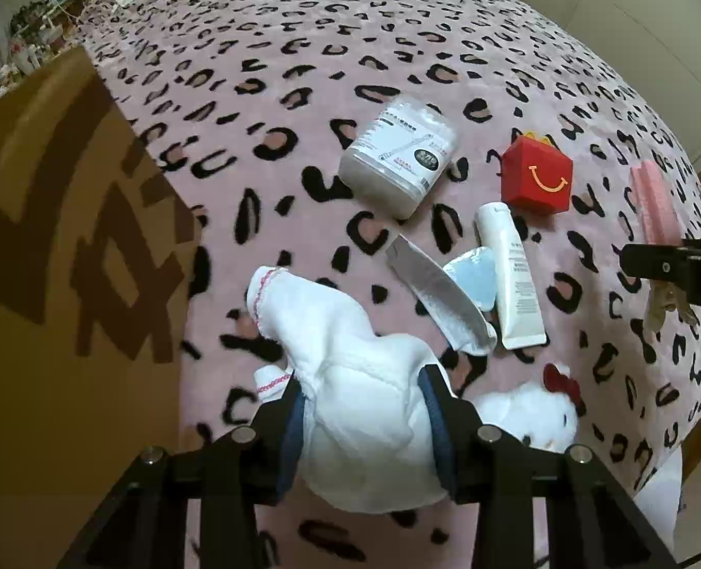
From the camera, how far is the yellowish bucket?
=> yellowish bucket not visible
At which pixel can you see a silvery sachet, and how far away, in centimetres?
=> (x=440, y=298), 20 cm
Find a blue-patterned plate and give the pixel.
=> not in the image
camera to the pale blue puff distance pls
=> 20 cm
